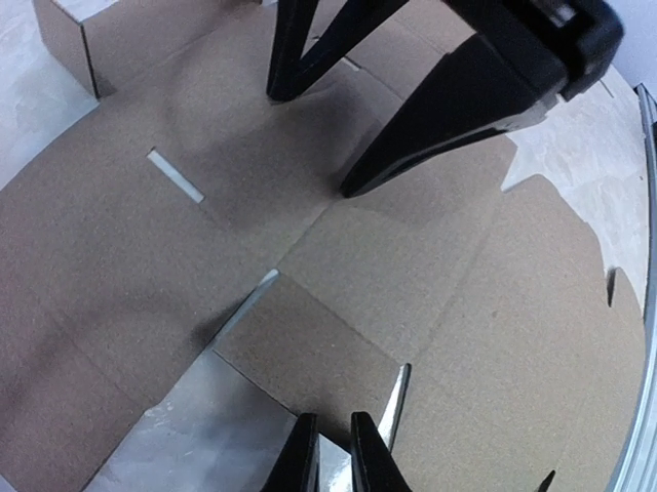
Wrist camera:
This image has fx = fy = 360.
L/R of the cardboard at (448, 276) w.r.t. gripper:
right
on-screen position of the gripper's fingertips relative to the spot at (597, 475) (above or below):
above
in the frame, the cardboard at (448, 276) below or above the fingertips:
above
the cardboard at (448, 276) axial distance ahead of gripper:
6.3 cm
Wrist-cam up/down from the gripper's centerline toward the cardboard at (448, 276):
up
